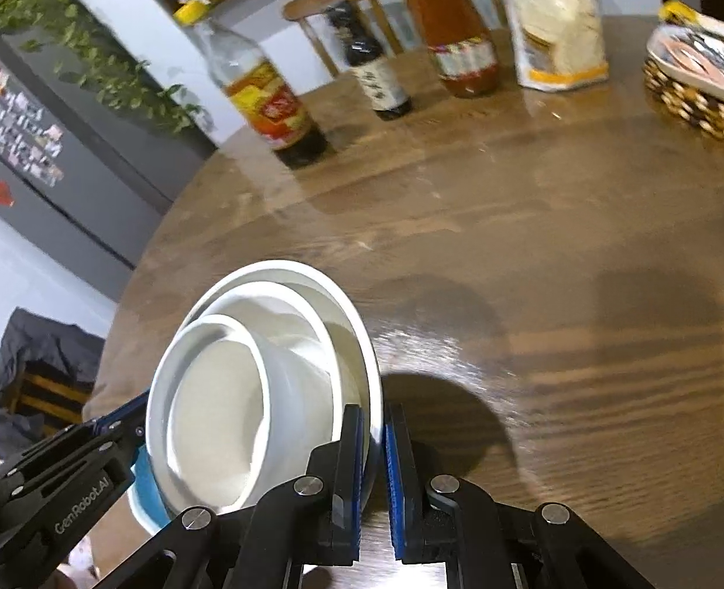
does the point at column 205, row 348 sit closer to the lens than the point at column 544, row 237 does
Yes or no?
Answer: Yes
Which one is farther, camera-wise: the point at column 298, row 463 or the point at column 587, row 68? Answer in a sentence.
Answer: Measured from the camera, the farther of the point at column 298, row 463 and the point at column 587, row 68 is the point at column 587, row 68.
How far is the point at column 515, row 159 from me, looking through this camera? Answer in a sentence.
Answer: In this image, the depth of the point at column 515, row 159 is roughly 27.5 centimeters.
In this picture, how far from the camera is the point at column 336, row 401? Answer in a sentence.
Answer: By my estimate, the point at column 336, row 401 is 11.8 centimeters from the camera.
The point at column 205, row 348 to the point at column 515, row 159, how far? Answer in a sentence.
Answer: The estimated distance from the point at column 515, row 159 to the point at column 205, row 348 is 27.5 centimeters.
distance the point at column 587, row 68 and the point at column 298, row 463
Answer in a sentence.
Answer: The estimated distance from the point at column 298, row 463 to the point at column 587, row 68 is 42.1 centimeters.
